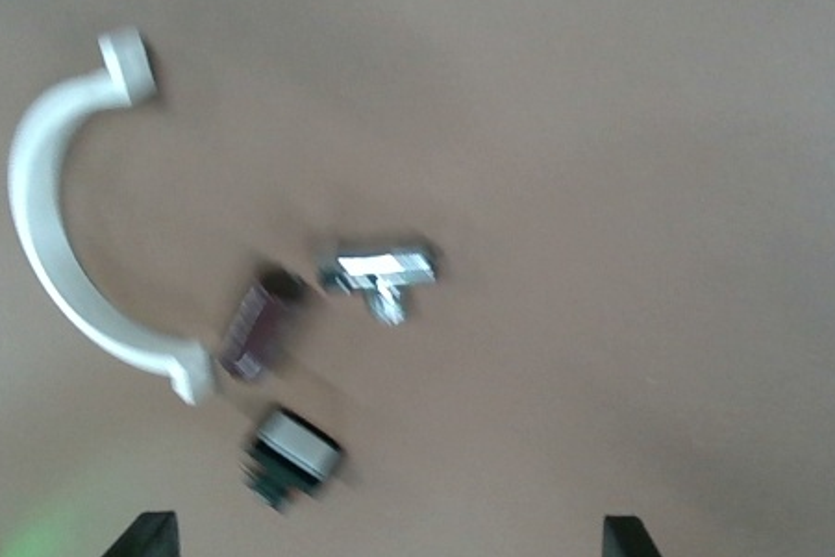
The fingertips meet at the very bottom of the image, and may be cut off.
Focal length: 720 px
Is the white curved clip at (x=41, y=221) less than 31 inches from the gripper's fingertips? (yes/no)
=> Yes.
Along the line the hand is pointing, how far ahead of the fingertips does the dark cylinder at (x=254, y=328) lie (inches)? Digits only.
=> 8.6
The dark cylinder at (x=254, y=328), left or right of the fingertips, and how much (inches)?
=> 3.4 left
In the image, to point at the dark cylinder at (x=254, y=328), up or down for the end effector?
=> up
